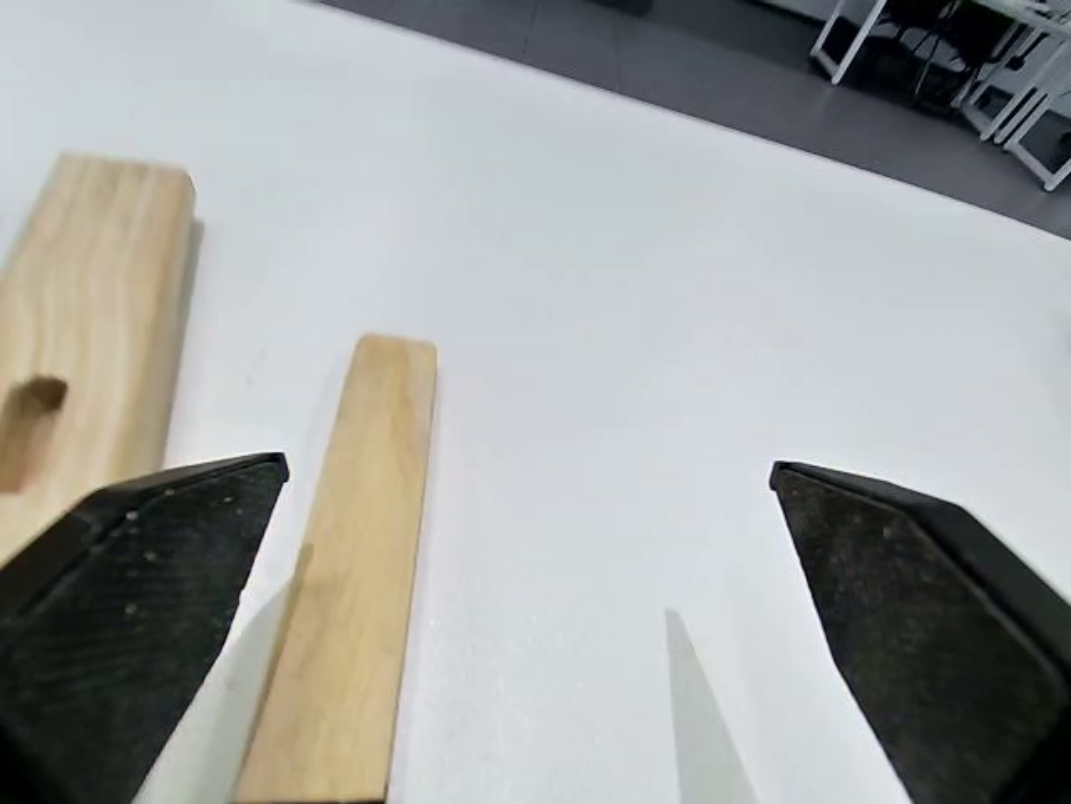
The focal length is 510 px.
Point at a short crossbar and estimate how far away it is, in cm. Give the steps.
Position in the image: (352, 553)
Opposite edges: (296, 562), (411, 591)
Size in pixels = sqrt((411 - 296)**2 + (591 - 562)**2) = 119 px
True size ~ 2.6 cm
Depth = focal length * true size / size in pixels = 510 * 2.6 / 119 = 11.1 cm
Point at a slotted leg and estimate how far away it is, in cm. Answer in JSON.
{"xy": [94, 320], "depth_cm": 12.8}
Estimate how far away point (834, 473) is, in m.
0.09
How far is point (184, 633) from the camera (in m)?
0.07
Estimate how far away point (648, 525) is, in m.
0.15
